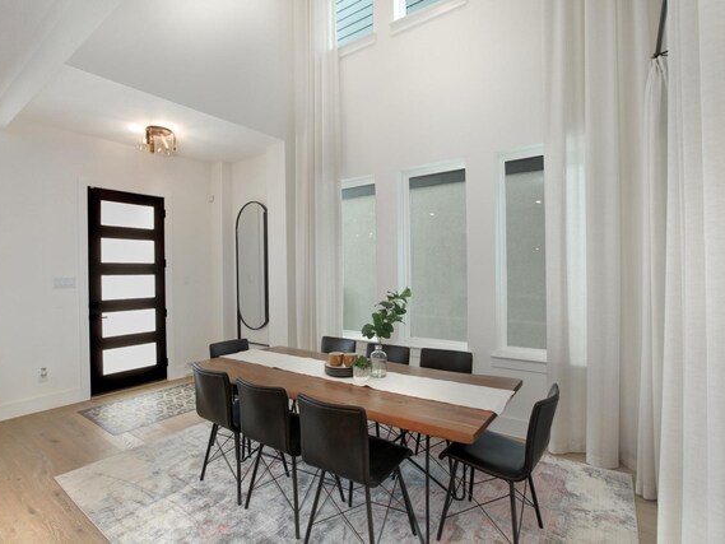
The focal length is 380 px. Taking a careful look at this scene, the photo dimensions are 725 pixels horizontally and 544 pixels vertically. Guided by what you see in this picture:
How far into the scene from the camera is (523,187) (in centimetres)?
339

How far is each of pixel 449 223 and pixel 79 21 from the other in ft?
10.6

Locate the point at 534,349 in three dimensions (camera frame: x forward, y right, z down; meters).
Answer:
(3.35, 1.49, 0.68)

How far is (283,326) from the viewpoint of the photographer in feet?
14.7

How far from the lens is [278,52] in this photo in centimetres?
435

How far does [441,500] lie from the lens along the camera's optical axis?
234 centimetres

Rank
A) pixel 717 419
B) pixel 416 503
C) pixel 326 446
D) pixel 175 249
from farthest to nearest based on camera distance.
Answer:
pixel 175 249 > pixel 416 503 > pixel 326 446 > pixel 717 419

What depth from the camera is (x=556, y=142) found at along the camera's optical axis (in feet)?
9.67

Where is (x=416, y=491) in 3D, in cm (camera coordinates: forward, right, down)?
(243, 34, 140)

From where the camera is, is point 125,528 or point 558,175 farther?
point 558,175

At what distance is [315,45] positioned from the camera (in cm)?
434

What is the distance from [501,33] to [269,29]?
2515 millimetres

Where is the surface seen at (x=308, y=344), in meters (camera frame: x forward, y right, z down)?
(4.34, -0.62, 0.84)

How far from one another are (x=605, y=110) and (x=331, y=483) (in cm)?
323

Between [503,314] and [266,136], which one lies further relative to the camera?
[266,136]

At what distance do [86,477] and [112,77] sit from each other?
2.99m

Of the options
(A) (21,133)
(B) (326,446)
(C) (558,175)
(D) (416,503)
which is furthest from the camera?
(A) (21,133)

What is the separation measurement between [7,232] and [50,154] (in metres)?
0.92

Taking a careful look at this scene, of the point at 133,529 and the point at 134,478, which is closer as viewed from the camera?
the point at 133,529

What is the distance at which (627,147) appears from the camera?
2791 mm

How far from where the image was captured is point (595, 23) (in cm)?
278

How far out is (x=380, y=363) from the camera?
245cm

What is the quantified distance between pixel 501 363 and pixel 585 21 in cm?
271
